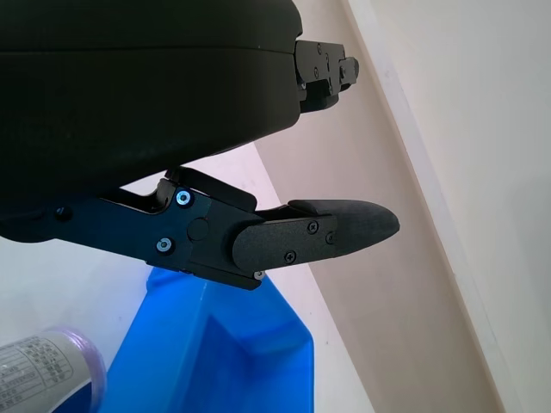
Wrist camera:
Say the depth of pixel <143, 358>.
20.3 cm
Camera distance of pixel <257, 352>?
33.9 cm
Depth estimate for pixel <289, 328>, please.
32.5 cm
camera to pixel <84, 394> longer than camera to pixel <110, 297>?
no
